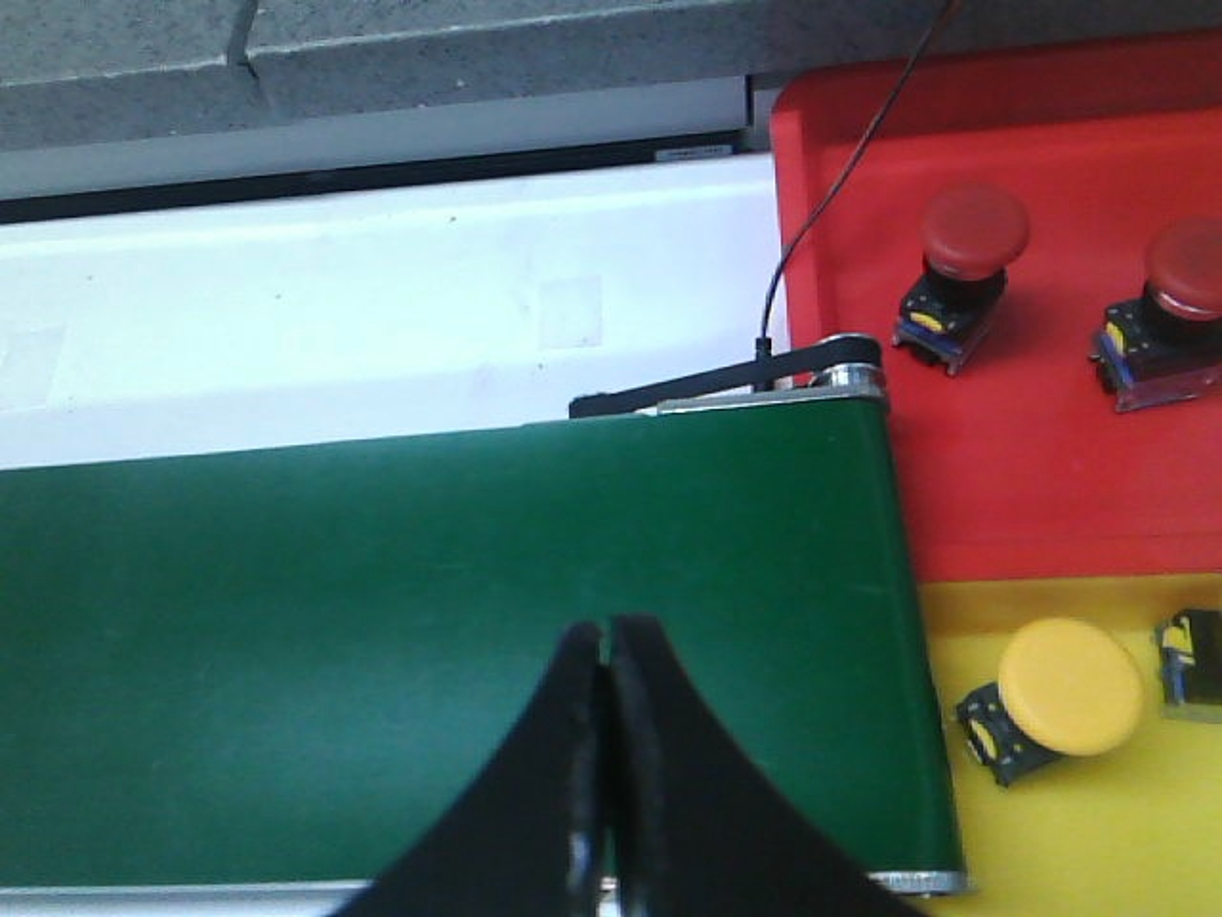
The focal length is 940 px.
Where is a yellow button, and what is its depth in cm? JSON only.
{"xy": [1066, 679], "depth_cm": 26.1}
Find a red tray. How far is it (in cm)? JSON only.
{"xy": [1028, 478], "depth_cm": 36.9}
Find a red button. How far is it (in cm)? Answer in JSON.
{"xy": [974, 228], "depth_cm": 33.8}
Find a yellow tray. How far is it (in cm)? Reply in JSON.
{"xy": [1114, 831], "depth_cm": 30.8}
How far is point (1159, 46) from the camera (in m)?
0.409
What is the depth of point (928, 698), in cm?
27.4
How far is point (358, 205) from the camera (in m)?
0.495
